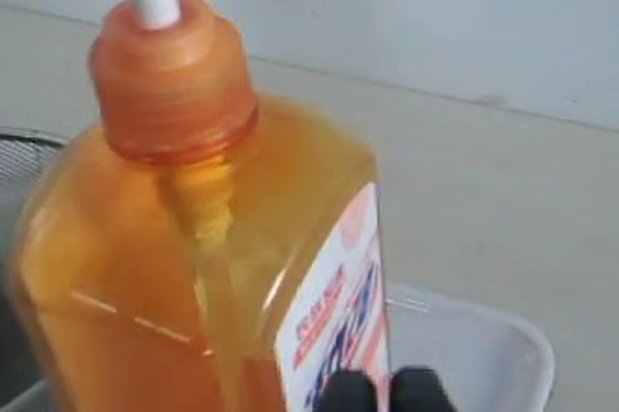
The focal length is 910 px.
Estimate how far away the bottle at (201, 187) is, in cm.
24.5
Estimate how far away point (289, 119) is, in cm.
24.5
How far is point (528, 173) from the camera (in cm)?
57.2
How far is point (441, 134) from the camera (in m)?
0.612
